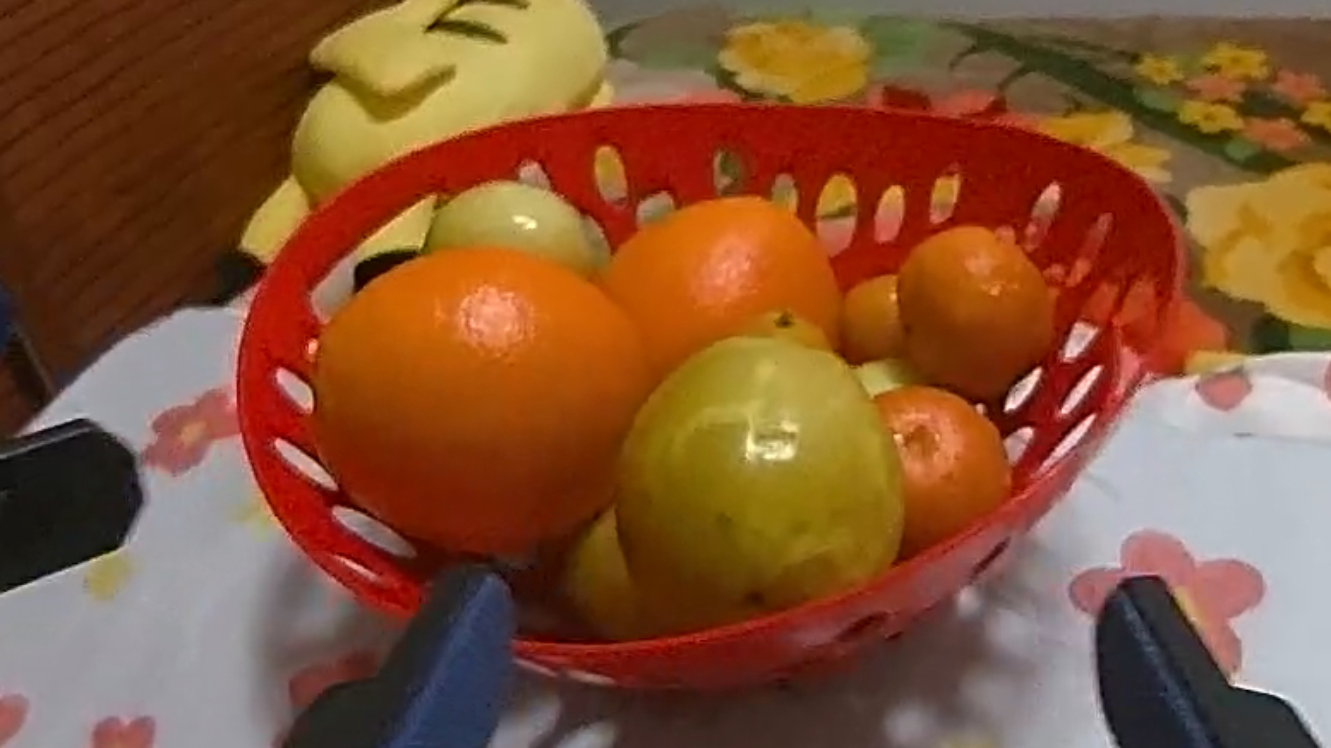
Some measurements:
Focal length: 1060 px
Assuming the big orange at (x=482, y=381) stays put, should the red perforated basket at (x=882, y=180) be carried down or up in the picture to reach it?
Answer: down
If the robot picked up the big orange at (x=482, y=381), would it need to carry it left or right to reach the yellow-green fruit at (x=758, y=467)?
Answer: right
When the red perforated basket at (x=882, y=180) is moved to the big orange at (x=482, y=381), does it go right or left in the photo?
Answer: left
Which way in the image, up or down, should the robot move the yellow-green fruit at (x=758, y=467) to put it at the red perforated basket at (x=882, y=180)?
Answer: up
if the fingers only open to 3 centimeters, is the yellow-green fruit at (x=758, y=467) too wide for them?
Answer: yes
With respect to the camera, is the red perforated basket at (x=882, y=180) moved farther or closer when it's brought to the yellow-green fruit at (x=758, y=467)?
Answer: closer
